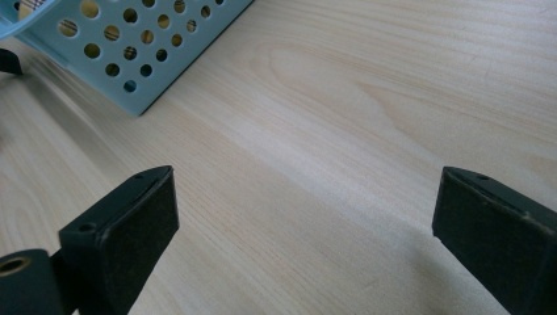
Tell me whether the spot at pixel (175, 168) is closer to the camera than the spot at pixel (283, 247).
A: No
B: Yes
Answer:
A
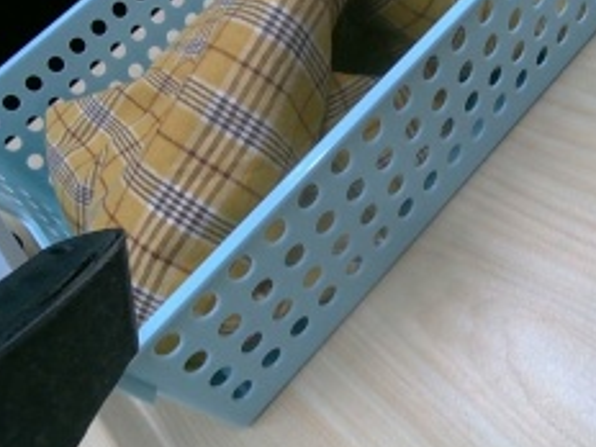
Tell me whether the spot at pixel (468, 409) is closer to the camera than the spot at pixel (253, 214).
A: No
B: Yes
Answer:
A
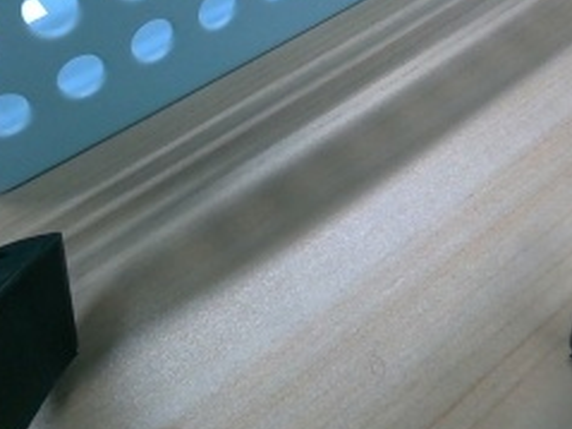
Tell me whether the spot at pixel (276, 238) is closer to the camera than the spot at pixel (405, 32).
A: Yes
B: No
Answer:
A
